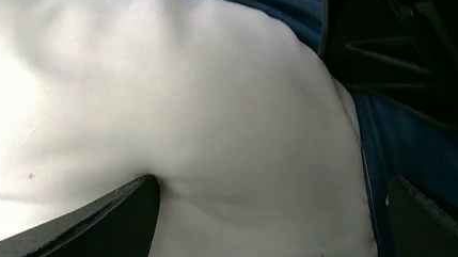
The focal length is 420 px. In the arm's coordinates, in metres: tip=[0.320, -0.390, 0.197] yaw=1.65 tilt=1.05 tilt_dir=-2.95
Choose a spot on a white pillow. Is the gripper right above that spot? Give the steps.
White pillow: pixel (95, 79)
Going straight down, the gripper lands at: (276, 183)
Offset right in the picture ≈ -0.056 m
Offset up in the picture ≈ 0.033 m
Picture right, in the arm's axes = (cos(yaw), sin(yaw)) = (cos(1.65), sin(1.65)) = (-0.079, 0.997)
Picture up, in the arm's axes = (-sin(yaw), cos(yaw)) = (-0.997, -0.079)
Move = offset right × picture right + offset up × picture up = -0.056 × (-0.079, 0.997) + 0.033 × (-0.997, -0.079) = (-0.028, -0.058) m
Target = tip + move = (0.320, -0.390) + (-0.028, -0.058) = (0.292, -0.448) m
Length of the move = √((-0.028)² + (-0.058)²) = 0.064 m
Lined up (within 0.02 m)? 0.064 ≥ 0.02, so no
